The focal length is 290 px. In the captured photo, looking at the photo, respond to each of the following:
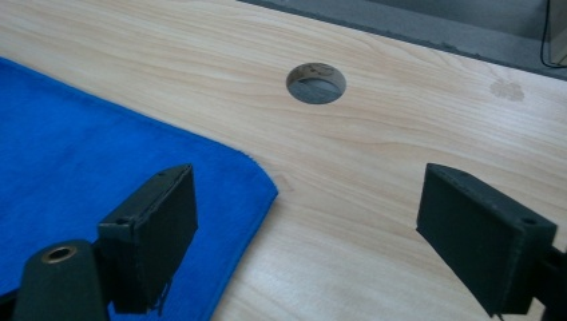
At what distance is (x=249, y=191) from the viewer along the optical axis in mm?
183

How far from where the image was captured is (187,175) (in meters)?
0.091

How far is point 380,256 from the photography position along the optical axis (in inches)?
6.54

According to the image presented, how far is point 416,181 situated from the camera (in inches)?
7.55

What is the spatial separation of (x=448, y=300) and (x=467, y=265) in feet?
0.319

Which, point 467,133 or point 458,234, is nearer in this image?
point 458,234

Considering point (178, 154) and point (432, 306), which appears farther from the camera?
point (178, 154)

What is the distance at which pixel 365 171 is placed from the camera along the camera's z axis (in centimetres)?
19.6

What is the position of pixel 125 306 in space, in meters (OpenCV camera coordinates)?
(-0.037, 0.035, 0.068)

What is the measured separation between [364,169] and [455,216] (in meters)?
0.117

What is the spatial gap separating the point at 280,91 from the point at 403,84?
0.102 meters

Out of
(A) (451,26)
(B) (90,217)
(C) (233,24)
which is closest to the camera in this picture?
(B) (90,217)

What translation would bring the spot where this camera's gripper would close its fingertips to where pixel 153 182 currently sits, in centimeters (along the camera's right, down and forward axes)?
(-4.6, 0.0, -2.9)

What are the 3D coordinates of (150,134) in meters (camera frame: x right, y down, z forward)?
(-0.095, -0.019, 0.209)

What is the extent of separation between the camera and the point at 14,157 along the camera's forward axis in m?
0.202

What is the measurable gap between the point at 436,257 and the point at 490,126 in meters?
0.117

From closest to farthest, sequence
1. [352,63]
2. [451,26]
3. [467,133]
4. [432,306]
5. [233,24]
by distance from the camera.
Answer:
[432,306]
[467,133]
[352,63]
[233,24]
[451,26]

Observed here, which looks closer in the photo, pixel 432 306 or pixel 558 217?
pixel 432 306

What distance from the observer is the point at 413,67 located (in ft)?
0.824

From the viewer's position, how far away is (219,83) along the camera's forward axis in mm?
243

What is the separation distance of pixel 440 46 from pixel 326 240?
1271 millimetres

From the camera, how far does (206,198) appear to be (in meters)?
0.182

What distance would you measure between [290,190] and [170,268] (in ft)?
0.378

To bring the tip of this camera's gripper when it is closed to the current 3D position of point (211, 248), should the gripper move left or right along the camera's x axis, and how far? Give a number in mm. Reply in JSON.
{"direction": "left", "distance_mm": 49}

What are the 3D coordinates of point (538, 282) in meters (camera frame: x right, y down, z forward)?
(0.057, 0.027, 0.064)

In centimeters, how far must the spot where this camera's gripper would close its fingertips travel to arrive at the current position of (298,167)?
8.6

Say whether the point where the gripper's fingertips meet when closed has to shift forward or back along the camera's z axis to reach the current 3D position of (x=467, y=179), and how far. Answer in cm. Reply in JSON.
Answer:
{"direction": "back", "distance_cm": 2.9}
